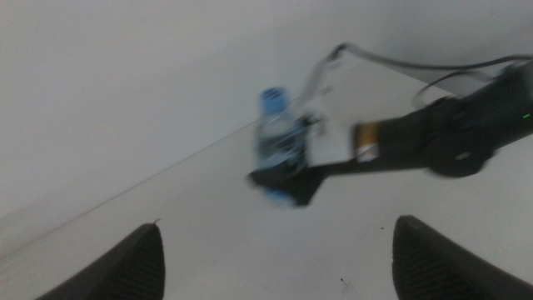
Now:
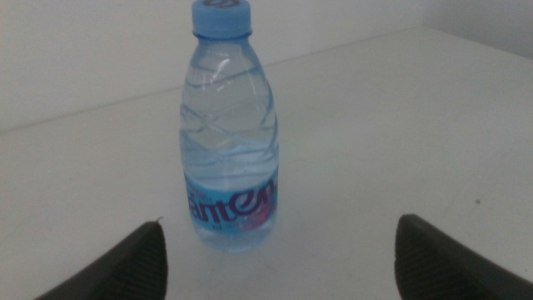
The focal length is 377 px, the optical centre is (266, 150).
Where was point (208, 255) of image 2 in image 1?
[232, 284]
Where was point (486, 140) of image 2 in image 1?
[396, 174]
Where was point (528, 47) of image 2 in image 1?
[451, 64]
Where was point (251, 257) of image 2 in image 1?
[256, 282]
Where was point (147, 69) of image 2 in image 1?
[169, 153]
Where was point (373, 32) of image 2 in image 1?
[326, 77]
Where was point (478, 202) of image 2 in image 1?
[383, 226]
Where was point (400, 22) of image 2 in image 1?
[347, 63]
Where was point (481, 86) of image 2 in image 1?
hidden
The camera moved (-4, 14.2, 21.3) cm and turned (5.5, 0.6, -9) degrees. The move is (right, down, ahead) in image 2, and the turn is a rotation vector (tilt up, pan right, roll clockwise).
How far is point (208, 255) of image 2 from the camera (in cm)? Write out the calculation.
Same point in image 1: (232, 284)
Lens distortion: small
With the camera's turn undone = (232, 284) rotated by (-5.5, -0.6, 9) degrees = (202, 319)
Disparity in y = 319 - 255 = 64 px
Pixels from centre = 319 - 150 = 169 px
Depth = (focal length * move down - pixels from centre * move ahead) / disparity = (377 * 14.2 - 169 * 21.3) / 64 = (5353.4 - 3599.7) / 64 = 1753.7 / 64 = 27.4 cm
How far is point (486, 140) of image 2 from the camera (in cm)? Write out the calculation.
Same point in image 1: (396, 174)
Lens distortion: small
With the camera's turn undone = (396, 174) rotated by (-5.5, -0.6, 9) degrees = (385, 230)
Disparity in x = 385 - 486 = -101 px
Pixels from centre = 385 - 266 = 119 px
Depth = (focal length * move right - pixels from centre * move ahead) / disparity = (377 * (-4) - 119 * 21.3) / (-101) = (-1508 - 2534.7) / (-101) = -4042.7 / (-101) = 40.0 cm
